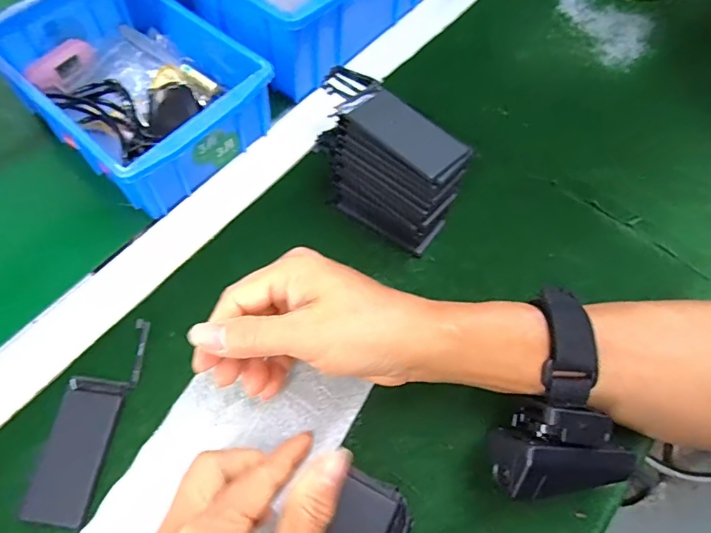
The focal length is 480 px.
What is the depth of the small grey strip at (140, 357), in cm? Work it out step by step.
Edge pixels: (142, 318), (134, 387)
Real size ≈ 4.4 cm
Size in pixels = sqrt((142 - 134)^2 + (387 - 318)^2) = 69 px
Depth = focal length * real size / size in pixels = 480 * 4.4 / 69 = 30.6 cm
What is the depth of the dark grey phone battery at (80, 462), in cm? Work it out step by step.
Edge pixels: (97, 378), (47, 525)
Real size ≈ 9.2 cm
Size in pixels = sqrt((97 - 47)^2 + (525 - 378)^2) = 155 px
Depth = focal length * real size / size in pixels = 480 * 9.2 / 155 = 28.5 cm
